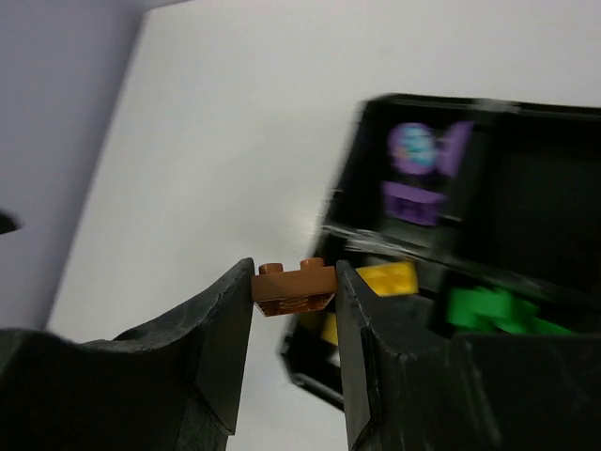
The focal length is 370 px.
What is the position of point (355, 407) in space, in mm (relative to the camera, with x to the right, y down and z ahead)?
(11, 42, 83)

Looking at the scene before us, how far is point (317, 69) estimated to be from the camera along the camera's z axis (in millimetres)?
528

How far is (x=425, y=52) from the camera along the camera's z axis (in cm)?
44.7

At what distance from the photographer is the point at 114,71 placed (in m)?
0.764

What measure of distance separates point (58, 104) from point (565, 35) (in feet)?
2.651

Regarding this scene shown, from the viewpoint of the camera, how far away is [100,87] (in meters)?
0.748

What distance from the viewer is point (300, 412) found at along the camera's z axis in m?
0.430

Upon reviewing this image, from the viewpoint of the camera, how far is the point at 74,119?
28.46 inches

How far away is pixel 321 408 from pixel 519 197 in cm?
31.0

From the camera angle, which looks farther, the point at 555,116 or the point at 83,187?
the point at 83,187

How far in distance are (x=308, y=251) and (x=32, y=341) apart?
17.18 inches

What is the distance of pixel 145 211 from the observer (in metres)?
0.661

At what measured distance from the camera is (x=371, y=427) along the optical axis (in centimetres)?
6.9

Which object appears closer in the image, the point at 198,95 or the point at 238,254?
the point at 238,254

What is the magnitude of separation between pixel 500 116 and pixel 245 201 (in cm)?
34.5

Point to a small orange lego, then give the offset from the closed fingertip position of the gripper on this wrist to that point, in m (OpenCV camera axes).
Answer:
[294, 286], offset (0.000, 0.004, -0.015)

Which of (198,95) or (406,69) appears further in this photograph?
(198,95)

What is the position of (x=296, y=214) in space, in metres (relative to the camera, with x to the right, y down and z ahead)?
(-0.016, -0.012, 0.492)
